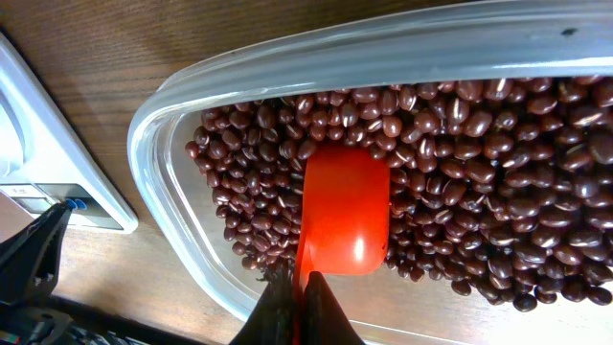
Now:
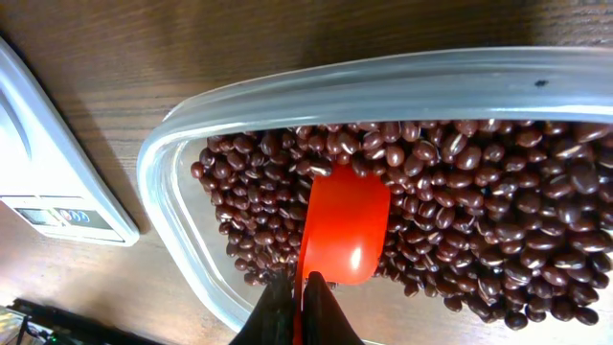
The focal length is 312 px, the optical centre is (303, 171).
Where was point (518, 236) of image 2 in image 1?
[531, 212]
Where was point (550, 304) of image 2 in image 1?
[561, 284]
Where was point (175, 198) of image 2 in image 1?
[169, 179]
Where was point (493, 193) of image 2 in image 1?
[504, 165]
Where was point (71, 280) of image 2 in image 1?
[72, 269]
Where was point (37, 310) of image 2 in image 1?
[38, 299]
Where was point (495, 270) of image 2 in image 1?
[506, 251]
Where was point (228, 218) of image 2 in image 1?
[225, 201]
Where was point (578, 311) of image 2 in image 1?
[591, 291]
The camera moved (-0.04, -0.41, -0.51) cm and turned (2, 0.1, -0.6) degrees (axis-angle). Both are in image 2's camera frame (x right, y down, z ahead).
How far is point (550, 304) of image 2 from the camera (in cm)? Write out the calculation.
In image 1: (561, 284)
Lens distortion: small
Corrected for the turn = (561, 284) rotated by (-2, -0.1, 0.6) degrees = (562, 299)
Shift in x = 562 - 550 = 12 px
Pixels from centre = 562 - 303 = 259 px
Depth = (focal length * move right - pixels from centre * move ahead) / shift = (312 * (-0.04) - 259 * (-0.51)) / 12 = (-12.48 - (-132.09)) / 12 = 119.61 / 12 = 10.0 cm
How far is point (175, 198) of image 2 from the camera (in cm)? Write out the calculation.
In image 1: (169, 179)
Lens distortion: small
Corrected for the turn = (169, 179) rotated by (-2, -0.1, 0.6) degrees = (168, 189)
Shift in y = 189 - 198 = -9 px, too small to triangulate
Depth: about 12.1 cm
